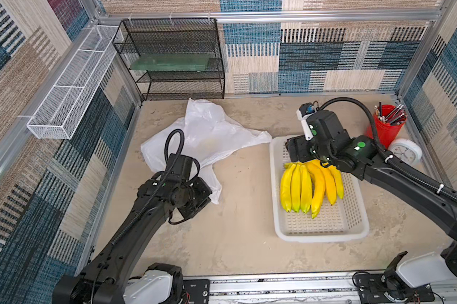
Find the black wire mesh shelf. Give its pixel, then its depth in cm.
(170, 59), 107.7 cm
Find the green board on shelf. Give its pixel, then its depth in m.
(192, 63), 1.089 m
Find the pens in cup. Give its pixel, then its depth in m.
(398, 115), 0.965 m
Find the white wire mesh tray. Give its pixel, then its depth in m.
(82, 88), 0.721 m
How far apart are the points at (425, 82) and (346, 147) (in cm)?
74.9
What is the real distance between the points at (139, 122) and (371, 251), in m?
0.98
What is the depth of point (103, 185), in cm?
99.1
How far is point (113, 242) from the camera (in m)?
0.46
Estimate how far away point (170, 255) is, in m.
0.82
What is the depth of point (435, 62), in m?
1.03
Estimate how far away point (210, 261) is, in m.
0.80
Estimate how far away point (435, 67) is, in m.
1.04
